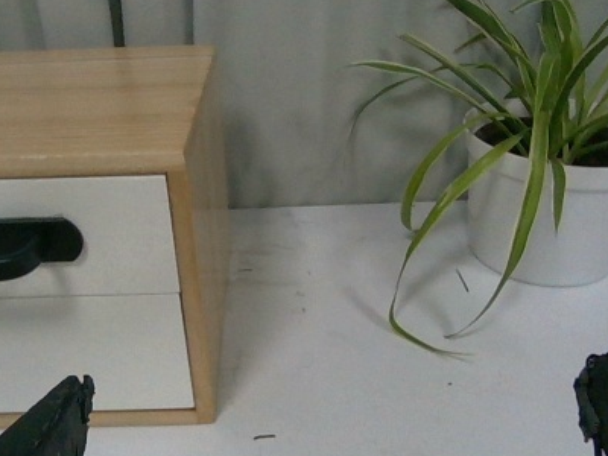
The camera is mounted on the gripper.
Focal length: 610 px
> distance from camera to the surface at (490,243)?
~59.9cm
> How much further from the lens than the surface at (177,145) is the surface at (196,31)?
~26.1cm
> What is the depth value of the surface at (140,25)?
~57.7cm
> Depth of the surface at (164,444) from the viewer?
~41.4cm
